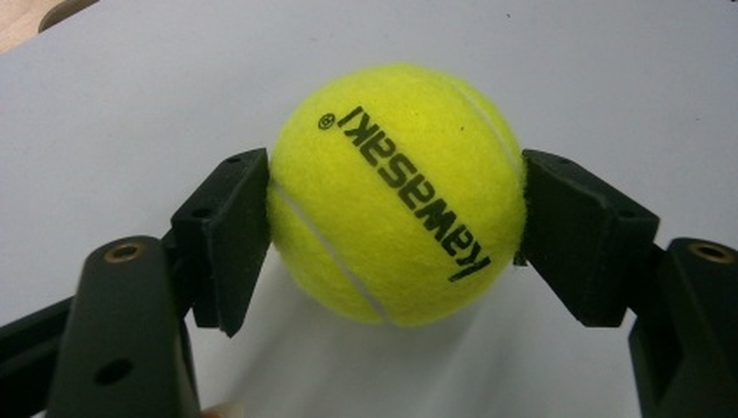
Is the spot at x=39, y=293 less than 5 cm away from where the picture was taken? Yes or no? no
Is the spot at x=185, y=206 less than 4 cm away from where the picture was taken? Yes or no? no
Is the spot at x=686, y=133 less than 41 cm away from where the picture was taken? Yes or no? yes
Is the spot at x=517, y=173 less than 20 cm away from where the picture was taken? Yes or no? yes
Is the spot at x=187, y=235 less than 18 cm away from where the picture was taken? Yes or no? yes
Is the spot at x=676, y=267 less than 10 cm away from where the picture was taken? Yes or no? yes
